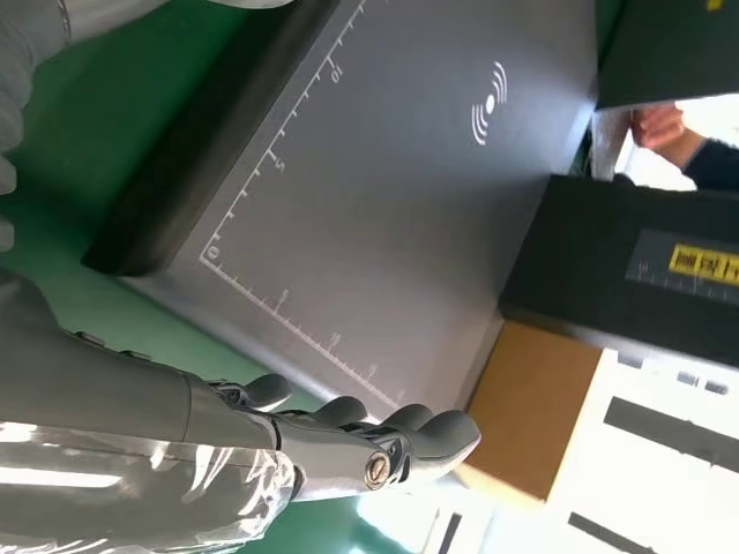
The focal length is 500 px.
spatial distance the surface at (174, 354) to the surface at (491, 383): 351mm
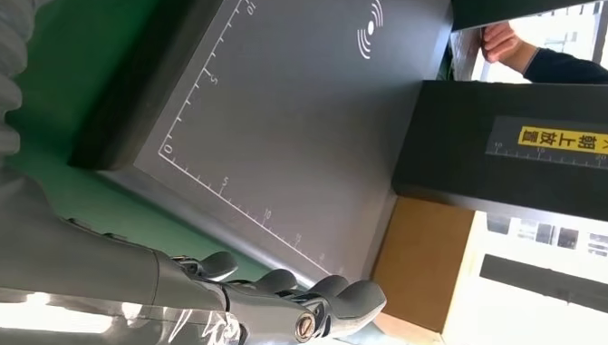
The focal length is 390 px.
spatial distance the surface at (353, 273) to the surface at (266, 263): 166mm
